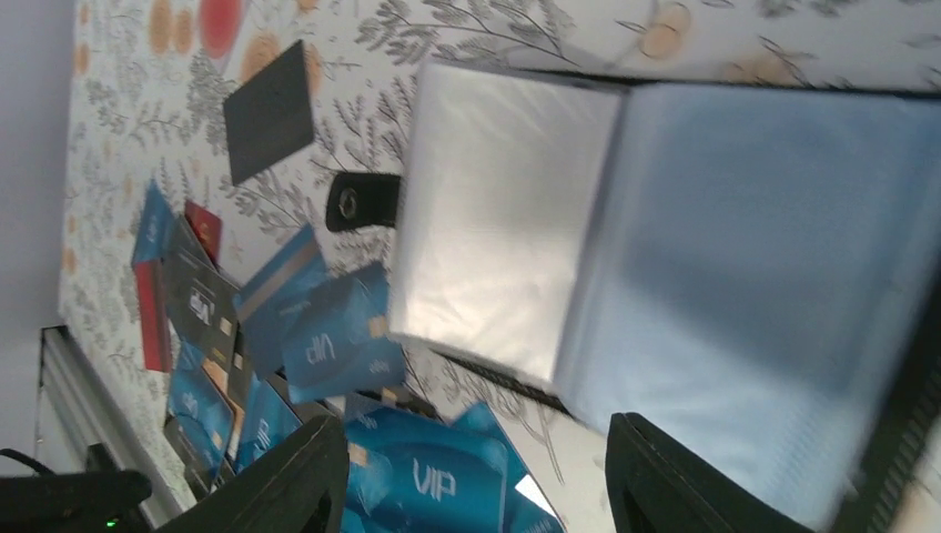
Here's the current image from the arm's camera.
Would pushing the blue VIP card @ <341, 355> away from the red card @ <154, 333> send it rightward in this image?
A. no
B. yes
B
Which direction in the camera image, right or left, would you advise sending the gripper so it ends up farther from the blue VIP card @ <341, 355>?
A. left
B. right
B
With the picture turned half a revolution, where would the red card @ <154, 333> lie relative to the gripper, right or left?
A. left
B. right
B
